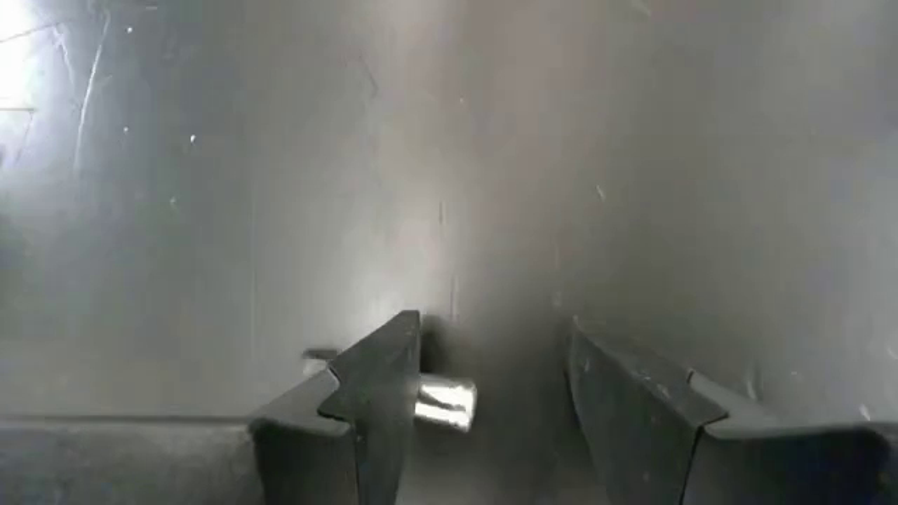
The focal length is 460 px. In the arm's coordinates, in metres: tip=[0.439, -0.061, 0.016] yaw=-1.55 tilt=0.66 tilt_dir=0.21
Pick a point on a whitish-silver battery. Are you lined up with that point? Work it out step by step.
Whitish-silver battery: pixel (448, 404)
Where the gripper would land if it went straight down: (496, 337)
Error right in the picture: about -0.012 m
Error up in the picture: about -0.016 m
Picture right, in the arm's axes = (cos(yaw), sin(yaw)) = (cos(-1.55), sin(-1.55)) = (0.021, -1.000)
Picture up, in the arm's axes = (-sin(yaw), cos(yaw)) = (1.000, 0.021)
Move = error right * picture right + error up * picture up = -0.012 * (0.021, -1.000) + (-0.016) * (1.000, 0.021) = (-0.016, 0.012) m
New position = tip + move = (0.439, -0.061) + (-0.016, 0.012) = (0.423, -0.049) m
Distance to move = sqrt((-0.016)^2 + 0.012^2) = 0.02000 m
Lined up (within 0.02 m)? 0.02000 >= 0.02, so no
